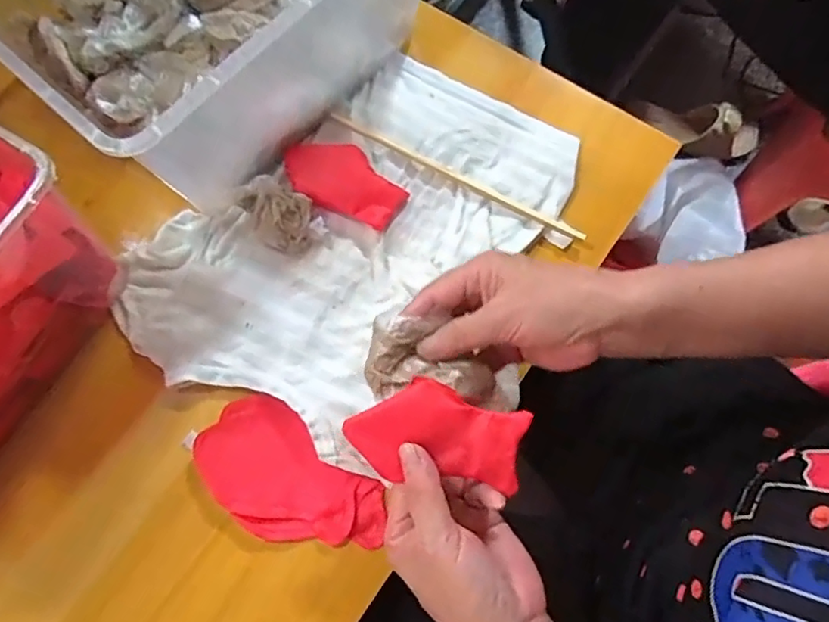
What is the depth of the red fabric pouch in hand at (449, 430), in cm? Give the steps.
Edges: (342, 425), (516, 462)
Actual size ≈ 10.2 cm
Size in pixels = sqrt((516 - 342)^2 + (462 - 425)^2) = 178 px
Focal length ≈ 580 px
Depth = focal length * actual size / size in pixels = 580 * 10.2 / 178 = 33.2 cm
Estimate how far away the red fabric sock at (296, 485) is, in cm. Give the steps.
Edges: (221, 411), (382, 544)
Actual size ≈ 14.4 cm
Size in pixels = sqrt((382 - 221)^2 + (544 - 411)^2) = 209 px
Depth = focal length * actual size / size in pixels = 580 * 14.4 / 209 = 40.0 cm
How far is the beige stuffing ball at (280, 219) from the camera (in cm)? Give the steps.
Edges: (256, 177), (306, 250)
Actual size ≈ 6.8 cm
Size in pixels = sqrt((306 - 256)^2 + (250 - 177)^2) = 88 px
Depth = focal length * actual size / size in pixels = 580 * 6.8 / 88 = 44.8 cm
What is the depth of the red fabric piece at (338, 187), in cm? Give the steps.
Edges: (292, 145), (394, 218)
Actual size ≈ 9.9 cm
Size in pixels = sqrt((394 - 292)^2 + (218 - 145)^2) = 125 px
Depth = focal length * actual size / size in pixels = 580 * 9.9 / 125 = 45.9 cm
